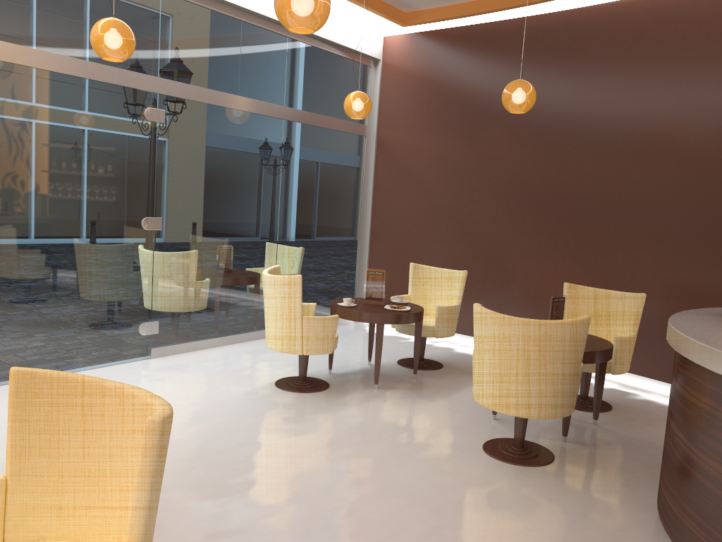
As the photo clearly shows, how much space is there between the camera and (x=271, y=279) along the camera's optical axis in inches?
201

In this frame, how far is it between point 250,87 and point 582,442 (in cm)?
471

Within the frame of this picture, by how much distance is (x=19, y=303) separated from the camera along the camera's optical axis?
16.4 feet

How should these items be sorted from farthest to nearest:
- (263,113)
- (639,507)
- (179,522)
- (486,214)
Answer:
1. (486,214)
2. (263,113)
3. (639,507)
4. (179,522)

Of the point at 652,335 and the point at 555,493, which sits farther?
the point at 652,335

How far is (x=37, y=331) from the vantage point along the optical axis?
512 centimetres

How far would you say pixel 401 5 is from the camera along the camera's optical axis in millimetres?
7519

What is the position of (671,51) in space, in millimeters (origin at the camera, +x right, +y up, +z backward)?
(2930, 2065, -5898)

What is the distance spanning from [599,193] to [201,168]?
4074mm

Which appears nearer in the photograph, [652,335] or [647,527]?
[647,527]

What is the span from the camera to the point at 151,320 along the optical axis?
5.98 metres

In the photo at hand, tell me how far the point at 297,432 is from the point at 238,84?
3.82 m

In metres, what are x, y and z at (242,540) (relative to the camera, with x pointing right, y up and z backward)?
(-0.56, -1.27, -2.96)

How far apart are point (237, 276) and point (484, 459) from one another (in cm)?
363

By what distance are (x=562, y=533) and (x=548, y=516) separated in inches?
7.1

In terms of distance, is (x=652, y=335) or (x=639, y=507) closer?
(x=639, y=507)

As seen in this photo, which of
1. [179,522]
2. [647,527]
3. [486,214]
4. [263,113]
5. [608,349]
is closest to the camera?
[179,522]

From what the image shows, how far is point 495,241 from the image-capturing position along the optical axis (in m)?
7.33

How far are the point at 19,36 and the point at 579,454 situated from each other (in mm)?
5131

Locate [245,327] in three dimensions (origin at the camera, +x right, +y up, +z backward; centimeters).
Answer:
(-129, -63, -696)

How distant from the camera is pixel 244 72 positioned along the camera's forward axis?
6528 millimetres

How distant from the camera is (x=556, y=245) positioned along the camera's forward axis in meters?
6.82

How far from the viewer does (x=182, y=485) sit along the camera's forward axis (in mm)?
3473
